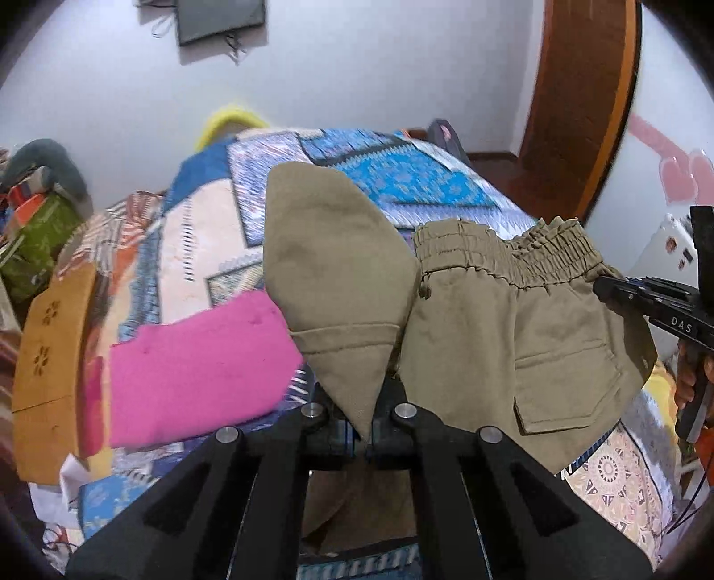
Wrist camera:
(1) Locate the pink cloth with one point.
Solution: <196, 365>
(2) which one is more distant point <324, 352> or point <586, 360>
Solution: point <586, 360>
(3) i need the depth for point <258, 392>
I need it in inches. Leave out the unit.
Solution: 9.3
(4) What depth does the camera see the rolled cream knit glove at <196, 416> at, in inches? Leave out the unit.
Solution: Not in the image.
(5) Locate a bed and estimate the distance from the camera (inches).
Solution: <401, 188>, 16.3in
